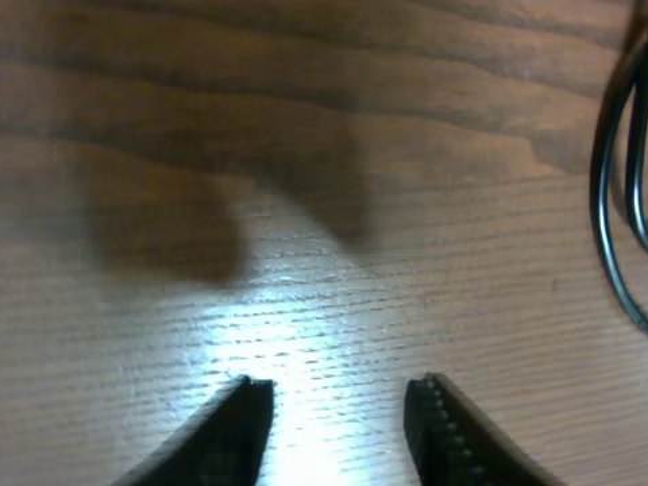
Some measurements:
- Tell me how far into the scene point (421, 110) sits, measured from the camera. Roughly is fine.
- roughly 114 millimeters
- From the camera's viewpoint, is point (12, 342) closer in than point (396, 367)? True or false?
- true
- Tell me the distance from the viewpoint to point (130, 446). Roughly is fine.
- roughly 125 millimeters
